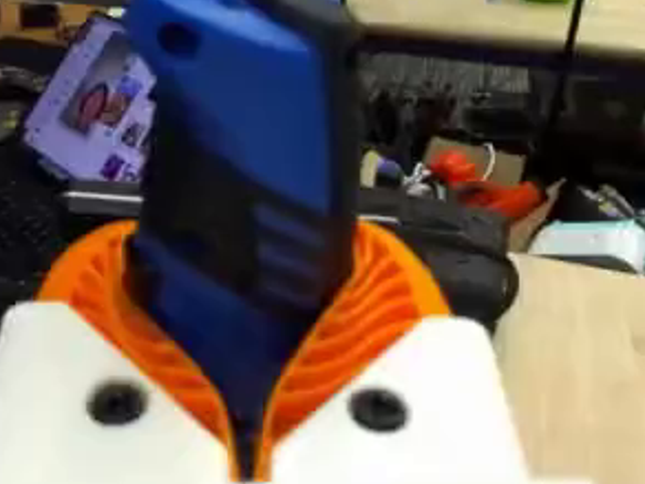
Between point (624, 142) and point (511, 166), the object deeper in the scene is point (624, 142).
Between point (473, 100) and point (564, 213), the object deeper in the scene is point (473, 100).
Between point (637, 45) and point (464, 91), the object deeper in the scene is point (464, 91).
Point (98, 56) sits 0.92 m from the camera.
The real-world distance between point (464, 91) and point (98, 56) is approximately 3.49 m.
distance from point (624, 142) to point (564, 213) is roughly 1.90 m
